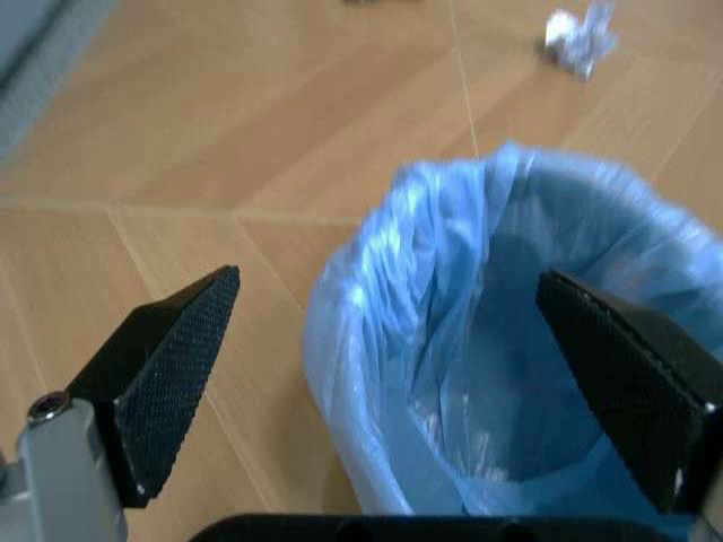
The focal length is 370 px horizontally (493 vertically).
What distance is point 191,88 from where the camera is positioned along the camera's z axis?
653mm

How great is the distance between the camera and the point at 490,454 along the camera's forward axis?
0.354 meters

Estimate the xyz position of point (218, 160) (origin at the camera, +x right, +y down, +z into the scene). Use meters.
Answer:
(-0.221, -0.132, 0.573)

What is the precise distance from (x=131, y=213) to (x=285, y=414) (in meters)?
0.326

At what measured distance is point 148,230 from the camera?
0.507 meters

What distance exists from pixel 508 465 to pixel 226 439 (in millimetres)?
289

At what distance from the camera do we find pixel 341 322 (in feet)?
0.672

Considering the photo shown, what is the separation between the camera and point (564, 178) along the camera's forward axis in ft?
0.837

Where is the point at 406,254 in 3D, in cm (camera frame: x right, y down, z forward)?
(3.2, -0.9, 24.6)

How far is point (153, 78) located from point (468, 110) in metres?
0.576

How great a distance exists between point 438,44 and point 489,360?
57.1cm

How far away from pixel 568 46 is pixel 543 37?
7.4 centimetres

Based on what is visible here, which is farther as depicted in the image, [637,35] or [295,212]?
[637,35]

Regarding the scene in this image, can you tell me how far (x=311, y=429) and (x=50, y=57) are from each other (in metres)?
0.734

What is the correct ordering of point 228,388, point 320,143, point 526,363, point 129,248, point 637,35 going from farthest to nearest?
point 637,35, point 320,143, point 129,248, point 228,388, point 526,363

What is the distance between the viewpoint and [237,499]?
14.27 inches

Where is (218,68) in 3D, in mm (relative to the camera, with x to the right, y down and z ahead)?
(-263, -287, 681)

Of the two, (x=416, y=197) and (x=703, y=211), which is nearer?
(x=416, y=197)

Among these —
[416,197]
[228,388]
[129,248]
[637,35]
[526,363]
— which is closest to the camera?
[416,197]

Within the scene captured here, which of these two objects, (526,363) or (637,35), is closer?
(526,363)

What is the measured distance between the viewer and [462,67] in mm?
714

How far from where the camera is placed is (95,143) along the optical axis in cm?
58.1

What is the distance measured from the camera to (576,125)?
64.5 cm
